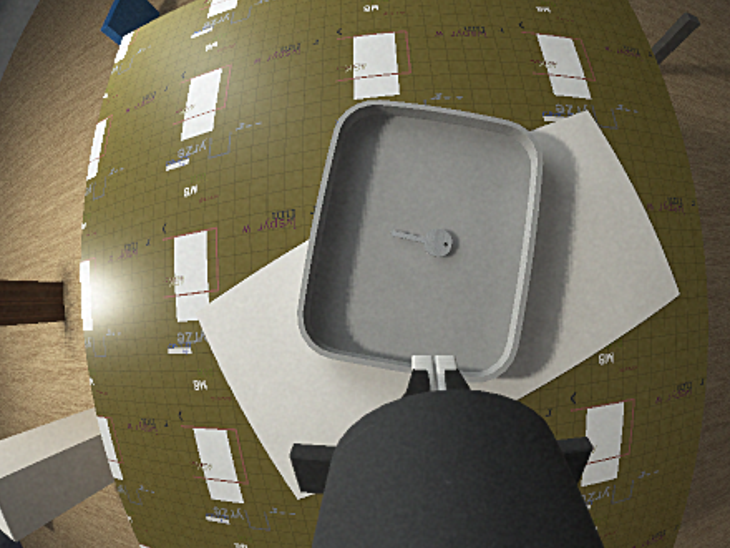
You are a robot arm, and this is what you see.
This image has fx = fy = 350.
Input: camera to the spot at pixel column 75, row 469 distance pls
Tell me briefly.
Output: Roughly 830mm from the viewpoint.
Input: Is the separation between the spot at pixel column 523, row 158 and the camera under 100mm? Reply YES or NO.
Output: NO
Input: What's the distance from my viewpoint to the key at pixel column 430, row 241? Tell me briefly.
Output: That's 333mm.
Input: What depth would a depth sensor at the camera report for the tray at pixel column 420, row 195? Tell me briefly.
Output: 342mm, roughly.
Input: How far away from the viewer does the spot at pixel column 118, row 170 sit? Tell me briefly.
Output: Its depth is about 418mm.
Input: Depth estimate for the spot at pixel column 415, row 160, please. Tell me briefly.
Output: Roughly 346mm.
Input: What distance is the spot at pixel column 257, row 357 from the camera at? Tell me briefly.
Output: That's 359mm.
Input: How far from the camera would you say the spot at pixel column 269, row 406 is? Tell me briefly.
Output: Its depth is about 354mm.
